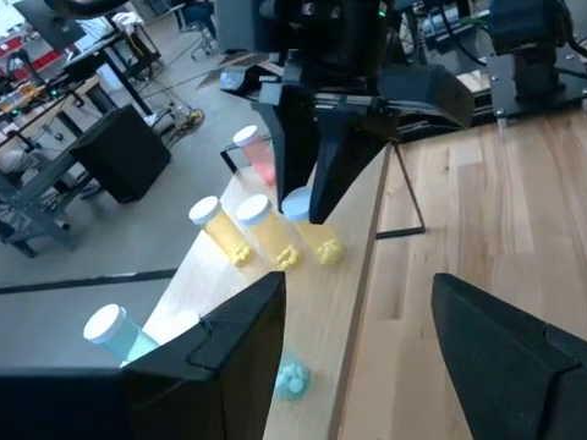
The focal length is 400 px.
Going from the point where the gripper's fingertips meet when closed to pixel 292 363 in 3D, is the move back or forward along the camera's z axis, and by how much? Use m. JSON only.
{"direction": "forward", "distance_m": 0.132}

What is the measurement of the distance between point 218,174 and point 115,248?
2.766 ft

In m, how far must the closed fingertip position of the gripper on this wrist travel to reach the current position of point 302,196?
0.170

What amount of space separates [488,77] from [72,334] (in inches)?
93.97

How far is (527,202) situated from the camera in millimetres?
431

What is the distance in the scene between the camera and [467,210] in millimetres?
466

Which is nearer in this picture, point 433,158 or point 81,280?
point 433,158

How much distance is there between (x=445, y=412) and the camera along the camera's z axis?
12.57 inches

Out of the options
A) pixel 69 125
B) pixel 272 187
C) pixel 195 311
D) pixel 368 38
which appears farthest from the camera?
pixel 69 125

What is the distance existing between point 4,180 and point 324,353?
3.443m

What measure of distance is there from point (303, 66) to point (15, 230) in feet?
12.175

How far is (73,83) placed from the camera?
11.531 feet

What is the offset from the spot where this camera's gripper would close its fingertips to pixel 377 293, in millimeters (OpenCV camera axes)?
(75, 64, 335)

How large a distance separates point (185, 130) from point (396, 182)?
11.926 ft

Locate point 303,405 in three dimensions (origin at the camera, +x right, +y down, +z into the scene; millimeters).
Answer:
(6, 107, 227)

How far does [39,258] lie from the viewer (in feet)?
10.613

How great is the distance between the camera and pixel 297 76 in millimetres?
256

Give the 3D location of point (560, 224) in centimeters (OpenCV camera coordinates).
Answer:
(28.2, 0.4, 39.1)

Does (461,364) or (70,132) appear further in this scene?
(70,132)

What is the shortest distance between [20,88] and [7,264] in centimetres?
141.9

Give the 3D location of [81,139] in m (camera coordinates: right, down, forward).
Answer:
(-1.571, -0.597, 3.095)

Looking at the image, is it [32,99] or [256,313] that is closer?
[256,313]

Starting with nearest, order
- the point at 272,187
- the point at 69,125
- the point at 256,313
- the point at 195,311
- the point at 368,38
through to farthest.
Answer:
1. the point at 256,313
2. the point at 368,38
3. the point at 195,311
4. the point at 272,187
5. the point at 69,125

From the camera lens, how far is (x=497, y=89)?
573 millimetres

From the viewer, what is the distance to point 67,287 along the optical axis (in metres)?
2.694

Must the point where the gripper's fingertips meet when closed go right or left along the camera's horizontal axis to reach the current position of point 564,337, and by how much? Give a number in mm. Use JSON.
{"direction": "right", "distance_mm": 28}

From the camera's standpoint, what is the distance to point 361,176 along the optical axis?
36.4 centimetres
